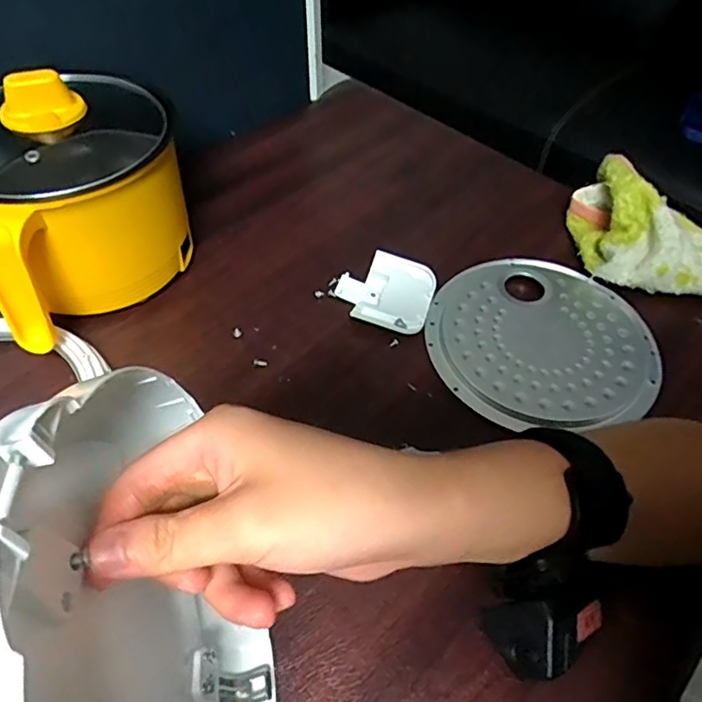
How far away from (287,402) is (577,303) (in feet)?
0.86

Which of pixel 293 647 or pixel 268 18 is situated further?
pixel 268 18

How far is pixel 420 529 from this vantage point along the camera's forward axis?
0.646ft

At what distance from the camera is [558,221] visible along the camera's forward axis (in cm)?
57.1

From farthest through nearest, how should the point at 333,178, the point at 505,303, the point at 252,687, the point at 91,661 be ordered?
1. the point at 333,178
2. the point at 505,303
3. the point at 252,687
4. the point at 91,661

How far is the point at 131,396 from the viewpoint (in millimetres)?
262

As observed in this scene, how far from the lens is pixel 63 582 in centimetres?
18.1

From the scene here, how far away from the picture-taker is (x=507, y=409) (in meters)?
0.42

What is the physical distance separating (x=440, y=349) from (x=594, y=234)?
0.21 meters

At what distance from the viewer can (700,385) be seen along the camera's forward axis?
438 mm

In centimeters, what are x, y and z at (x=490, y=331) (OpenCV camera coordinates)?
(11.4, -1.6, 46.4)

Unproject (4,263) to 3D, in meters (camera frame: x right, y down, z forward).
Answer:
(-0.223, -0.057, 0.367)

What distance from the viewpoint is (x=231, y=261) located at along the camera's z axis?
520mm

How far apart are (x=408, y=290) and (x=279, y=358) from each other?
0.13 m

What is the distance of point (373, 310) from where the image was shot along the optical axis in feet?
1.54

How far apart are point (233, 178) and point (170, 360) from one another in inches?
9.39

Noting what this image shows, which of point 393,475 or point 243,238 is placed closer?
point 393,475

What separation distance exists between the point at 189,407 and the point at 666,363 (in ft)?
1.25

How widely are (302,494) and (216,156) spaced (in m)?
0.52

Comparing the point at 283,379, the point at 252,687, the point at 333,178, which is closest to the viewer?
the point at 252,687

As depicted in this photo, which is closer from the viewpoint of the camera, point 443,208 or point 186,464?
point 186,464

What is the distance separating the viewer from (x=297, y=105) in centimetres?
70.2

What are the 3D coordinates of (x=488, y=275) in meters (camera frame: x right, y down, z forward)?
(0.123, -0.067, 0.508)
